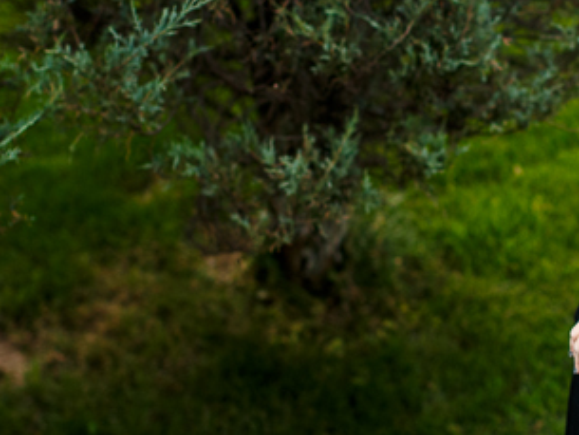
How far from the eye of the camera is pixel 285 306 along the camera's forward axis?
5.77 m

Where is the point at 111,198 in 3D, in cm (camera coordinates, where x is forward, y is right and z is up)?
(655, -116, 13)

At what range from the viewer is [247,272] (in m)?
5.99

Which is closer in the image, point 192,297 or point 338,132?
point 338,132

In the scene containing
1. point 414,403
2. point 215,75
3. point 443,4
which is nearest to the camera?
point 443,4

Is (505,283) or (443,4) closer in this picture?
(443,4)

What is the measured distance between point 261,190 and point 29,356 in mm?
2255

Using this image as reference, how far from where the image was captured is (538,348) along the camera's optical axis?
5.44 m

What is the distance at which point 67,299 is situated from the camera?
233 inches

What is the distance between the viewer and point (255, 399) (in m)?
5.28

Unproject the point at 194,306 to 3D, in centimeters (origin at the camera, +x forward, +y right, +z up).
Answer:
(583, -55, -52)

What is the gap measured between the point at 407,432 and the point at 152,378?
141cm

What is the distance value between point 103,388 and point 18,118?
2105 millimetres

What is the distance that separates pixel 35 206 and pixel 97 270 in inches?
26.0

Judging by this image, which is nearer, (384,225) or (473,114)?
(473,114)

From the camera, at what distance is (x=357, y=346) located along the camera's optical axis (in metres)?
5.50

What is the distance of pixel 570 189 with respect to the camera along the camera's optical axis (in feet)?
21.0

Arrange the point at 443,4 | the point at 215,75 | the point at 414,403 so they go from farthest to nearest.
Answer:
the point at 414,403 → the point at 215,75 → the point at 443,4

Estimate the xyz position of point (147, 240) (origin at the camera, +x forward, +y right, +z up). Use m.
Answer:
(6.31, -0.89, -0.14)

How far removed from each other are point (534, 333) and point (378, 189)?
6.00 ft

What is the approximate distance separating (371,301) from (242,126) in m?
1.86

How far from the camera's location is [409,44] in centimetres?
359

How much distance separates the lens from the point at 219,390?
5309mm
